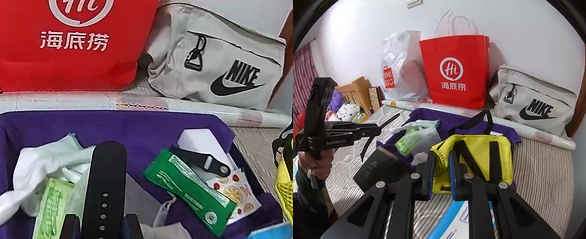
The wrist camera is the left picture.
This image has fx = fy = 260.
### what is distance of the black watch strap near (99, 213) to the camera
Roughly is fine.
Around 12 cm

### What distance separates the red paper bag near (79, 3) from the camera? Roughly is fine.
Around 31 cm

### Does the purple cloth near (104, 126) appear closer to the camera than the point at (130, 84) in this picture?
Yes

